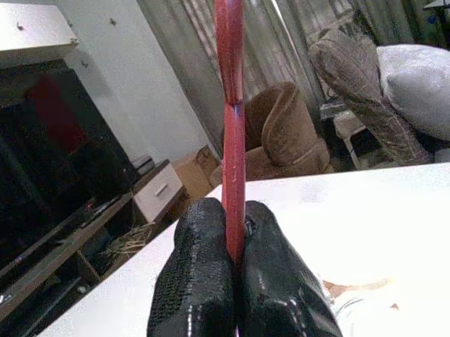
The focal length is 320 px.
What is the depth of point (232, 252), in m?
0.072
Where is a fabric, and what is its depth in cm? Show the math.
Position in the image: (345, 61)
Edge pixels: (326, 35), (431, 157)
Apparent span = sqrt((431 - 326)^2 + (157 - 35)^2) = 161 px
Real span: about 39.7 cm
Depth = focal length * real span / apparent span = 320 * 39.7 / 161 = 78.9 cm
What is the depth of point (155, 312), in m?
0.062
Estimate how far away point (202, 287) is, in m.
0.061
